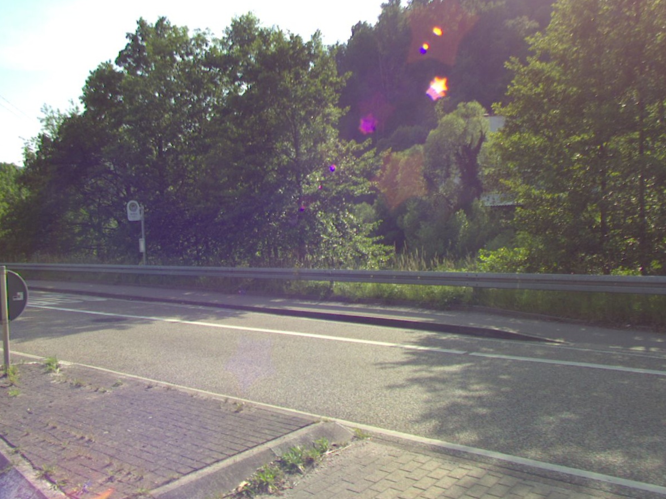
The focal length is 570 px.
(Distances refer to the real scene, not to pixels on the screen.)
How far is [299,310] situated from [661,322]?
714 cm

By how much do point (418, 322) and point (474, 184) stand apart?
150ft

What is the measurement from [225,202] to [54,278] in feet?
35.7

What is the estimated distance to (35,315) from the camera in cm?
1336

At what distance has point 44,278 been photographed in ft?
84.4

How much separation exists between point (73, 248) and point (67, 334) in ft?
88.8

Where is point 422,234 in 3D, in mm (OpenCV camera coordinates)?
(6572, -1086, 43457)

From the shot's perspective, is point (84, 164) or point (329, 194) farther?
point (84, 164)

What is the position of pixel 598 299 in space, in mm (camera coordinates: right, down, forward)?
(4855, 897, 11186)

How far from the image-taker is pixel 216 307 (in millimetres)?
15429

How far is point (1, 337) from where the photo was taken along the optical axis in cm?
959

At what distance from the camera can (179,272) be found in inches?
760

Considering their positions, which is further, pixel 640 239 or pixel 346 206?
pixel 346 206

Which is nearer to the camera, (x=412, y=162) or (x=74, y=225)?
(x=74, y=225)

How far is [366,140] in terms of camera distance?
19.6 m

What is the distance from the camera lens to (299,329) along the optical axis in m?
10.7

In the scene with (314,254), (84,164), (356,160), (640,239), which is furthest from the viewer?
(84,164)

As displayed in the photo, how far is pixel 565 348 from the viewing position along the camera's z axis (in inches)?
356

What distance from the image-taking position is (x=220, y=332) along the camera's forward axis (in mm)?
10495

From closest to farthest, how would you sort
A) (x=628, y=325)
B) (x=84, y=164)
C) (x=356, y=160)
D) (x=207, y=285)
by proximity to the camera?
1. (x=628, y=325)
2. (x=207, y=285)
3. (x=356, y=160)
4. (x=84, y=164)

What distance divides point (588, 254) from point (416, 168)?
134 ft

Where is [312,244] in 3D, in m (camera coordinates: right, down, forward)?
(-0.75, -0.18, 19.89)

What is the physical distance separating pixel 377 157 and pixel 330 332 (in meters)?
13.6
